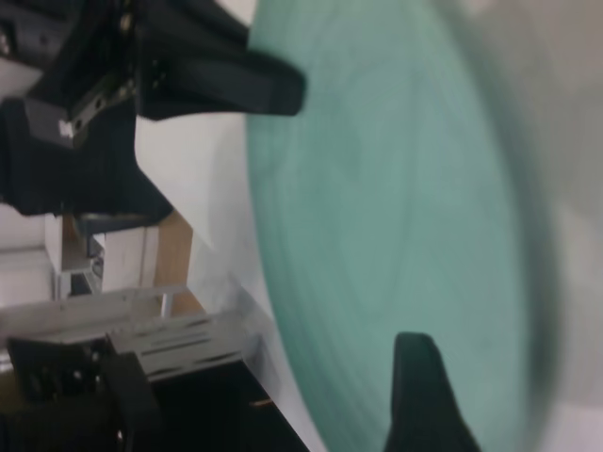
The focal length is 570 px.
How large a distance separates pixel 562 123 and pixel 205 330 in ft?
3.818

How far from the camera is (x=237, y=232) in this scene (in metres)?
0.561

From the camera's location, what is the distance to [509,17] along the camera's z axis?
0.965ft

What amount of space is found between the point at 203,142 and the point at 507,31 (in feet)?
1.237

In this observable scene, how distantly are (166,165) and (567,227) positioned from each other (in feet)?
1.691

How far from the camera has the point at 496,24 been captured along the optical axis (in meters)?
0.301

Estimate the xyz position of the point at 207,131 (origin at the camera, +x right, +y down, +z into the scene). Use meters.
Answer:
(-0.092, -0.104, 0.597)

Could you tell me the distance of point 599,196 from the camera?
0.866 ft

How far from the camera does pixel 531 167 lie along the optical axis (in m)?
0.289

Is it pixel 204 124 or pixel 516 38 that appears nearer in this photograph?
pixel 516 38

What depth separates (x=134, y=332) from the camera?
130.8 cm

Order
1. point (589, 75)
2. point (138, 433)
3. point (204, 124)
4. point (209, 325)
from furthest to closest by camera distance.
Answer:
point (209, 325)
point (204, 124)
point (138, 433)
point (589, 75)

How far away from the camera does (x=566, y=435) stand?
286 millimetres

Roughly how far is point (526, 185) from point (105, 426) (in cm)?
41.6

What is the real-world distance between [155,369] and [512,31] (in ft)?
3.572

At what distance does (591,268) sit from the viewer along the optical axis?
0.886ft

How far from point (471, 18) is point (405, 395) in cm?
26.6

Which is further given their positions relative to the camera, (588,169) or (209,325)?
(209,325)

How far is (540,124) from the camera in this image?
0.934 feet

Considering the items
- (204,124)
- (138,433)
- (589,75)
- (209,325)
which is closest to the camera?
(589,75)

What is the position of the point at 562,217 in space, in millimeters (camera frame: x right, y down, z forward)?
(128, -6, 280)

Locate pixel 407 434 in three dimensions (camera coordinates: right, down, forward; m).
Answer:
(0.017, 0.030, 0.086)
